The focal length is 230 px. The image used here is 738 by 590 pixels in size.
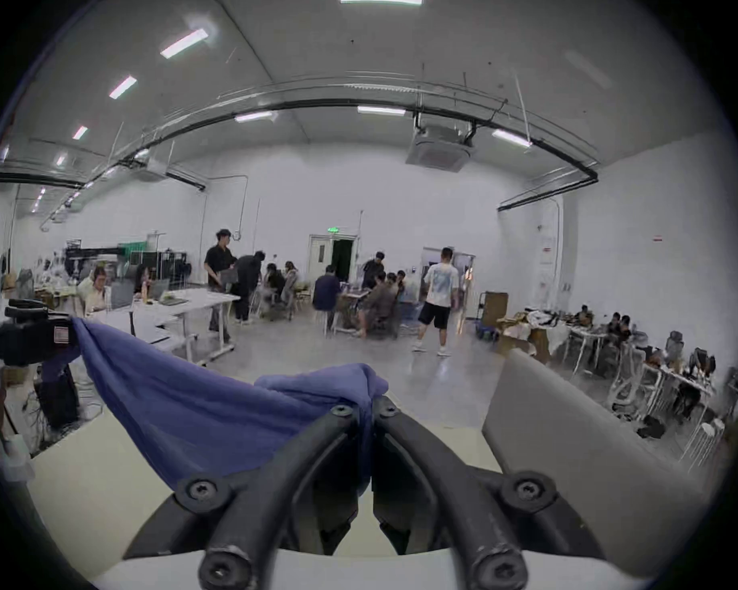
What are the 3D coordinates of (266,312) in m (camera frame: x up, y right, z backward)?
(-0.365, -2.157, -4.501)

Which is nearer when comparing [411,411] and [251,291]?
[411,411]

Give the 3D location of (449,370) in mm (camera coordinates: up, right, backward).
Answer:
(-1117, 1211, -3155)

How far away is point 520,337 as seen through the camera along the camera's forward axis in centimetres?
363.5

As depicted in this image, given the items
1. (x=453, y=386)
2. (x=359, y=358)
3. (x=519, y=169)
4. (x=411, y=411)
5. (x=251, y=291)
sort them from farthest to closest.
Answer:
(x=519, y=169) → (x=251, y=291) → (x=359, y=358) → (x=453, y=386) → (x=411, y=411)

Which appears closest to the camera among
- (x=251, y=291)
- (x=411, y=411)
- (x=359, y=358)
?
(x=411, y=411)

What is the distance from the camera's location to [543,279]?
605.7cm

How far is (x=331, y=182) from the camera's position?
653.0 centimetres

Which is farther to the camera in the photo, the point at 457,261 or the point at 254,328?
the point at 457,261

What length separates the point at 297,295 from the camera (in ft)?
17.54

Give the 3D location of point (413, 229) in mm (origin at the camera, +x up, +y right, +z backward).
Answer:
(1979, 1341, -6630)

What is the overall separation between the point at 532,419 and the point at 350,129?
739.0 centimetres

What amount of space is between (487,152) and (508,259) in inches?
137.75

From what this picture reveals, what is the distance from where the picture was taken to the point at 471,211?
6451 millimetres

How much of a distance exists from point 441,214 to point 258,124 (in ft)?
20.55

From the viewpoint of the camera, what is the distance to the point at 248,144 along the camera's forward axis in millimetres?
6189

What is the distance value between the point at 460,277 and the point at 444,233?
4.851 ft

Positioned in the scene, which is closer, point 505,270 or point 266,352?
point 266,352

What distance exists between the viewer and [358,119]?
5.04 meters

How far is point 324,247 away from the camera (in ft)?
22.30

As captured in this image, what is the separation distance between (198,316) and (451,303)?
15.988 ft

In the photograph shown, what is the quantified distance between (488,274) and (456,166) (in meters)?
4.24

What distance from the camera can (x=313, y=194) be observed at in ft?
21.63
